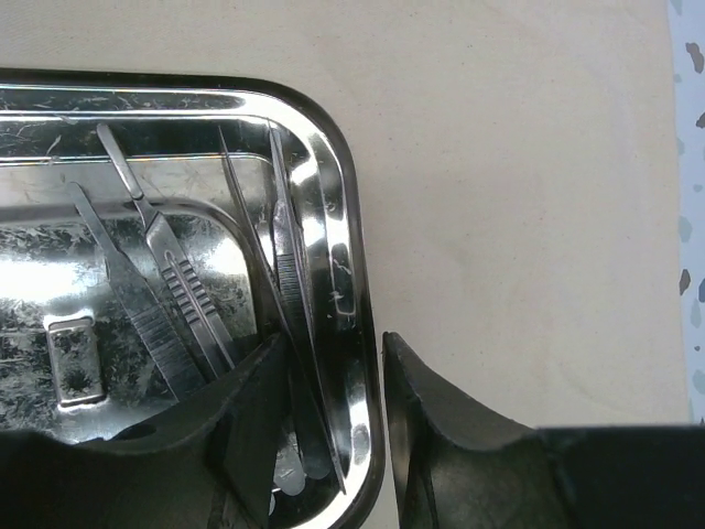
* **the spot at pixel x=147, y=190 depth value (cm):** 13
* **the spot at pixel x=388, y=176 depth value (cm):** 16
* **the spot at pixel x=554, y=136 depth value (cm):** 20
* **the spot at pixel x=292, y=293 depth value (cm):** 15
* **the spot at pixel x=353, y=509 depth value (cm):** 16
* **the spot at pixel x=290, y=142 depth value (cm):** 15
